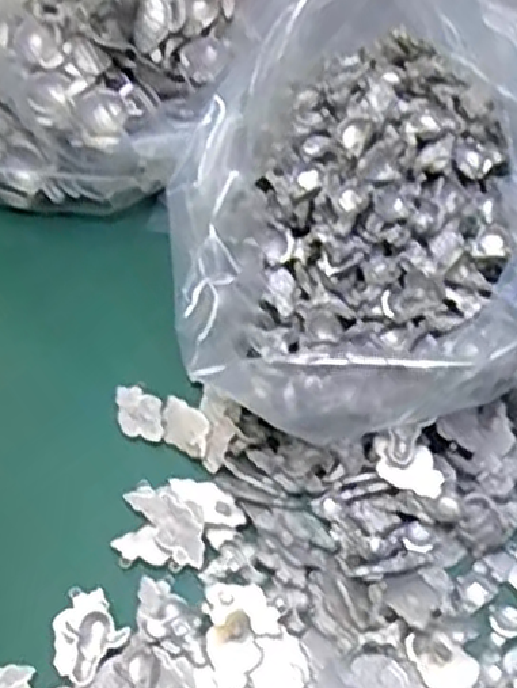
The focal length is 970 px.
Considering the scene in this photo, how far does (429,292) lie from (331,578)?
0.130 m

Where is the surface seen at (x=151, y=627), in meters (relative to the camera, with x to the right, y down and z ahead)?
(-0.046, 0.122, 0.409)

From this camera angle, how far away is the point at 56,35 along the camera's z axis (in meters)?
0.567

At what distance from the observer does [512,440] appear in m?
0.456

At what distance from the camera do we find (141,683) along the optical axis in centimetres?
39.5

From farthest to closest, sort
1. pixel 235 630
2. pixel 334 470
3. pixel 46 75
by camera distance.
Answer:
pixel 46 75 > pixel 334 470 > pixel 235 630

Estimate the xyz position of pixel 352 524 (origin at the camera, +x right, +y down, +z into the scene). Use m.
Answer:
(0.043, 0.082, 0.441)

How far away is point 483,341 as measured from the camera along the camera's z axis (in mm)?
409

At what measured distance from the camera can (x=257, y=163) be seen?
1.428 ft

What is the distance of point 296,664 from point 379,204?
19.6cm

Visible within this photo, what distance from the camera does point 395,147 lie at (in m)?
0.412

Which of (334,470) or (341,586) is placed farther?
(334,470)

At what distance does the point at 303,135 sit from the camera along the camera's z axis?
1.391ft

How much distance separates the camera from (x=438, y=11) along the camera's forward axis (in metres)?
0.425

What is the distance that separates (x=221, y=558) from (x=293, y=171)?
0.574 feet

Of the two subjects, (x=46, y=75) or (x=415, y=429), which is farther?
(x=46, y=75)

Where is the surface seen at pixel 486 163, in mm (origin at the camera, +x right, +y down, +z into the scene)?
(98, -78, 434)

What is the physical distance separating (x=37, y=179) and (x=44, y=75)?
5.9 cm

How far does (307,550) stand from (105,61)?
12.41 inches

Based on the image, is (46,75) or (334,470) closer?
(334,470)

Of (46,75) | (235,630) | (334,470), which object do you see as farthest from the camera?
(46,75)

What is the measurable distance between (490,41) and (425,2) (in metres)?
0.035

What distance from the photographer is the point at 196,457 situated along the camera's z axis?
0.470 meters
